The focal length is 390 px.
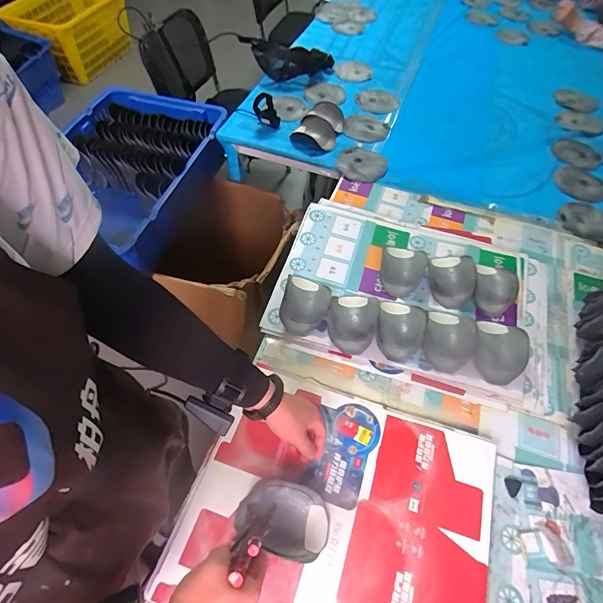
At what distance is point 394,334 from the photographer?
814 mm

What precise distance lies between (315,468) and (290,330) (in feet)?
0.898

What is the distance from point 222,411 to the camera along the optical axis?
53.3cm

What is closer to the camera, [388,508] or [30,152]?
[30,152]

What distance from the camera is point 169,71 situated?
1837 mm

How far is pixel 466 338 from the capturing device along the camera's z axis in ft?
2.610

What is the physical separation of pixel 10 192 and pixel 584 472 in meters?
0.903

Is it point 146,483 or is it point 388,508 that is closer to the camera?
point 146,483

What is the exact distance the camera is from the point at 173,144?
124.0 cm

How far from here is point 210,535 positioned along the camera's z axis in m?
0.602

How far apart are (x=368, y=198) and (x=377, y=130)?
0.326 m

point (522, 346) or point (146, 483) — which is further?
point (522, 346)

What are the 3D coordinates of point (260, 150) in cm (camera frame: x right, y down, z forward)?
(-13.0, -48.3, 124.4)

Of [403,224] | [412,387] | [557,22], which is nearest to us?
[412,387]

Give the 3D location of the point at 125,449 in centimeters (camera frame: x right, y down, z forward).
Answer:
(-18.6, 15.7, 41.4)

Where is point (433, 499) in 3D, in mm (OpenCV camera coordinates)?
(220, 330, 642)

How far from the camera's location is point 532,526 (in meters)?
0.635

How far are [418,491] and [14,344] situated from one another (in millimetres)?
621

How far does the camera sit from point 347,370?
777mm

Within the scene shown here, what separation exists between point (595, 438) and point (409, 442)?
32.0 cm

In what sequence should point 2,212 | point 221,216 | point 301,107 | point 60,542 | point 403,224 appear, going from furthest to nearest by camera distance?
point 221,216, point 301,107, point 403,224, point 60,542, point 2,212

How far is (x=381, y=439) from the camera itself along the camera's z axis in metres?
0.693

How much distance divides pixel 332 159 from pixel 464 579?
103.7 cm
